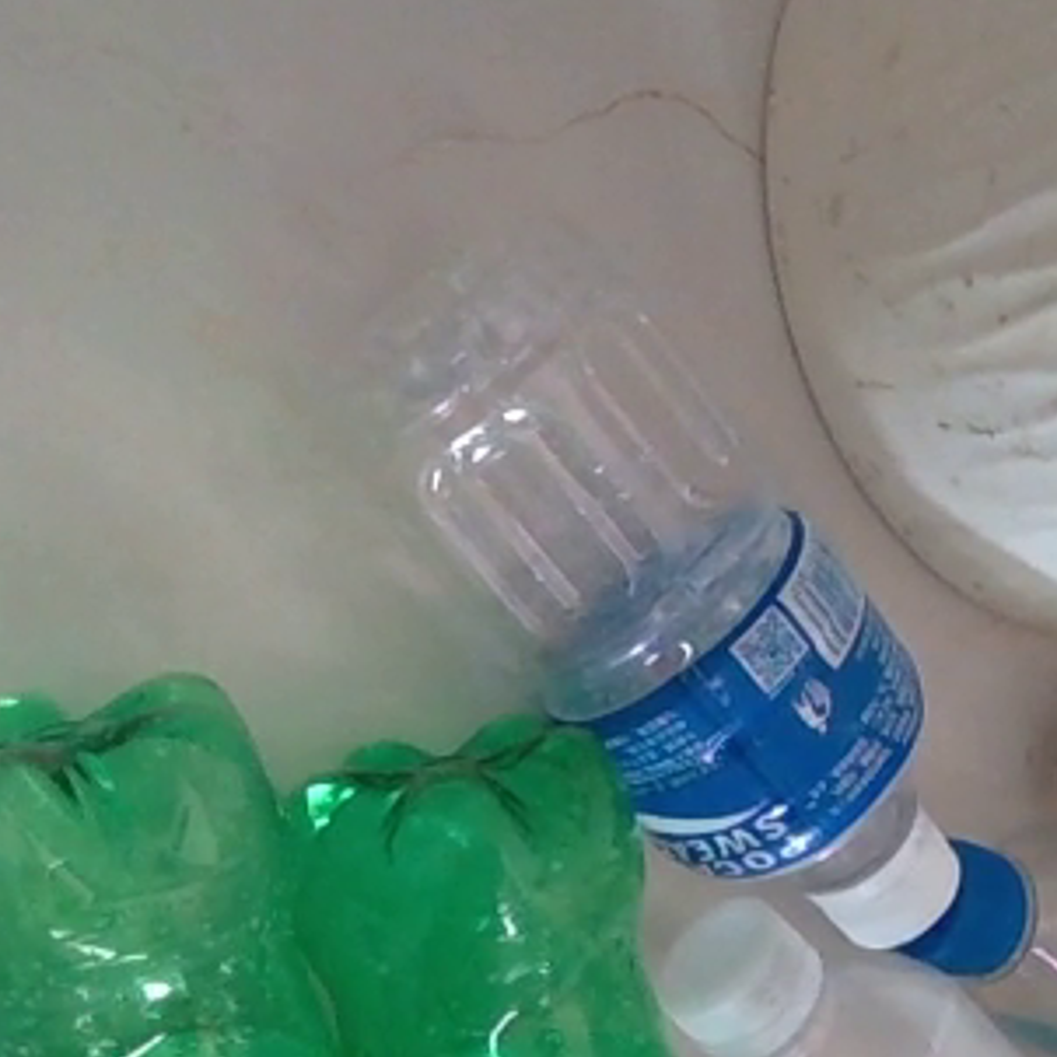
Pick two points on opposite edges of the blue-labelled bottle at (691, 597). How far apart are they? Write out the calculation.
Real span ~ 5.8 cm
Opposite edges: (549, 711), (796, 515)
Span in the image = sqrt((796 - 549)**2 + (711 - 515)**2) = 315 px
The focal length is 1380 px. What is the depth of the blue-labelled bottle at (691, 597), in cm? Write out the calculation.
Depth = focal length * real span / span in the image = 1380 * 5.8 / 315 = 25.4 cm
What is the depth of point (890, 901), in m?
0.28
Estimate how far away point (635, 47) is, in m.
0.30
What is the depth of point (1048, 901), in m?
0.32
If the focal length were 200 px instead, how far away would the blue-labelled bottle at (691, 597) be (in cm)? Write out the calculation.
Depth = focal length * real span / span in the image = 200 * 5.8 / 315 = 3.7 cm
